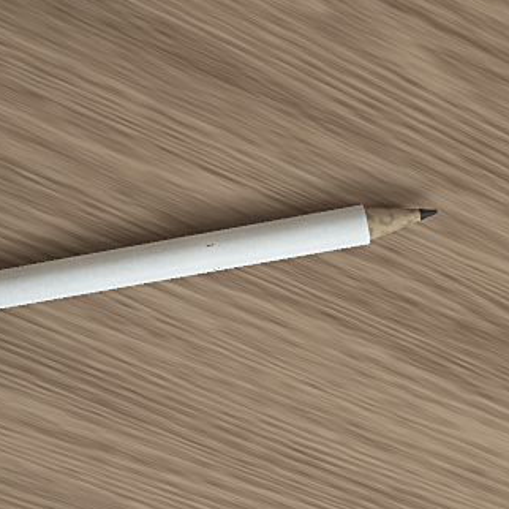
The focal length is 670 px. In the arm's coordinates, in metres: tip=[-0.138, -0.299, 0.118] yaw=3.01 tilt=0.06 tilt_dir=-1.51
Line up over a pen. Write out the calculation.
Pen: pixel (174, 258)
Going straight down, the gripper lands at: (297, 252)
Offset right in the picture ≈ -0.032 m
Offset up in the picture ≈ 0.002 m
Picture right, in the arm's axes = (cos(yaw), sin(yaw)) = (cos(3.01), sin(3.01)) = (-0.991, 0.131)
Picture up, in the arm's axes = (-sin(yaw), cos(yaw)) = (-0.131, -0.991)
Move = offset right × picture right + offset up × picture up = -0.032 × (-0.991, 0.131) + 0.002 × (-0.131, -0.991) = (0.031, -0.006) m
New position = tip + move = (-0.138, -0.299) + (0.031, -0.006) = (-0.107, -0.305) m
Length of the move = √(0.031² + (-0.006)²) = 0.032 m
Already lined up (within 0.02 m)? 0.032 ≥ 0.02, so no
